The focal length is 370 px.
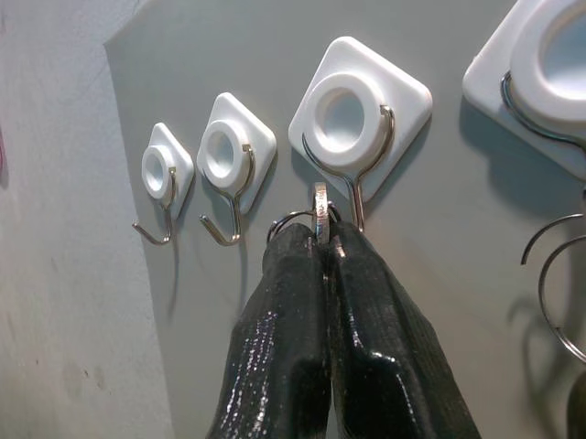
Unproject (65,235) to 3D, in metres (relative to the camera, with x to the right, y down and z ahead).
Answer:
(-0.230, 0.021, 0.373)

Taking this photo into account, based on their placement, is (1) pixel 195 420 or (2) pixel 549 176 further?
(1) pixel 195 420

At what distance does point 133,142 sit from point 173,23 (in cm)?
8.3

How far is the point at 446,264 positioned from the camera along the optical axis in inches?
4.08

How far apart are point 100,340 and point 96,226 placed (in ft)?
0.355

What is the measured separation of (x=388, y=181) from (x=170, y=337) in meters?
0.180

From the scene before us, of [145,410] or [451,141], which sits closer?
[451,141]

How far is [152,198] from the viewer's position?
224mm

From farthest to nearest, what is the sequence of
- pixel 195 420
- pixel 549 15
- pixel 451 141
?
pixel 195 420, pixel 451 141, pixel 549 15

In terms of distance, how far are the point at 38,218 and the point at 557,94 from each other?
19.36 inches

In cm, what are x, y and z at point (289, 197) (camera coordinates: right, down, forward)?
(-0.1, -0.7, 14.3)

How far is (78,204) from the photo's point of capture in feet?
1.089

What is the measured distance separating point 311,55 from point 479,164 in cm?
6.7

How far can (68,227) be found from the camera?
0.364 meters

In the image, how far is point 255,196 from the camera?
0.157 m

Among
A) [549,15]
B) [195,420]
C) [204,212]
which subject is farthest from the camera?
[195,420]

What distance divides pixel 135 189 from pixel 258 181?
0.412 feet

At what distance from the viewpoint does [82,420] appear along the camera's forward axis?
404 mm

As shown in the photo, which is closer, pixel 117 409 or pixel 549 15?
pixel 549 15

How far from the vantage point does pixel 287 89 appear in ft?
0.447

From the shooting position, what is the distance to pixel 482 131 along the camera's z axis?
3.70 inches

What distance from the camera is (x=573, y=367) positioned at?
0.282 feet

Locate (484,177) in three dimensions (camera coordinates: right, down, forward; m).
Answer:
(0.049, -0.010, 0.095)
